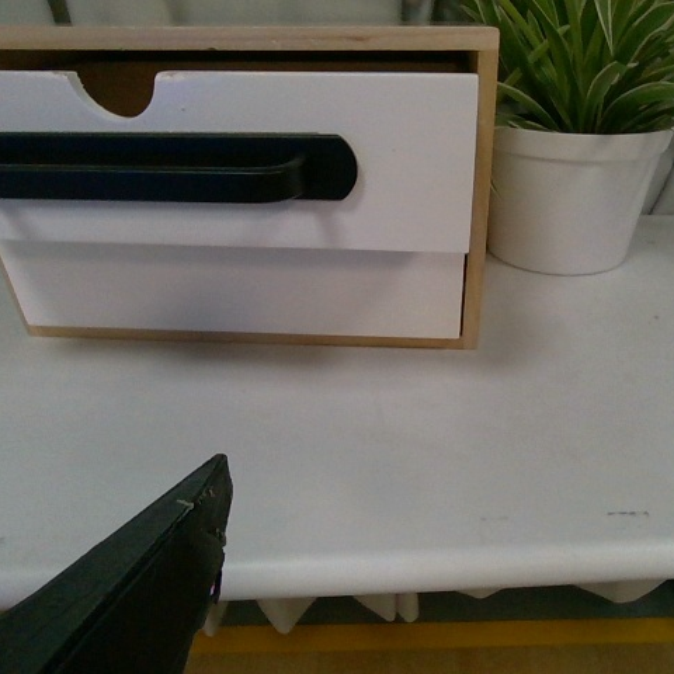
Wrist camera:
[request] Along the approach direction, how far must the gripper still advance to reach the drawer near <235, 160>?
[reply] About 17.9 cm.
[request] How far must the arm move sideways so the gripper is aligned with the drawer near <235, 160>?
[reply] Left by 8.3 cm.
